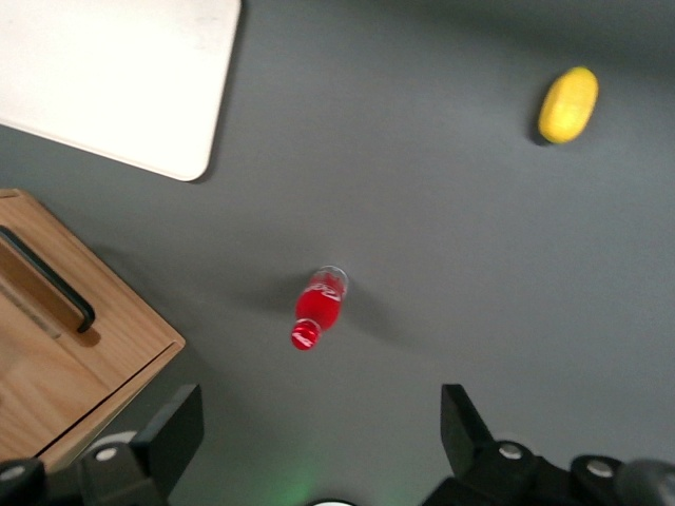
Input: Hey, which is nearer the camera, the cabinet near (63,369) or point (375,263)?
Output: cabinet near (63,369)
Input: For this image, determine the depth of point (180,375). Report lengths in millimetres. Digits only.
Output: 662
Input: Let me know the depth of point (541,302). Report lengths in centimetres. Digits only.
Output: 57.4
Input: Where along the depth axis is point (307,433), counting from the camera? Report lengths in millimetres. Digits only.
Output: 664
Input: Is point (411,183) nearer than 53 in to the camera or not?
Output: Yes
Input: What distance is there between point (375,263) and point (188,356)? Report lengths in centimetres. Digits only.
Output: 34.0
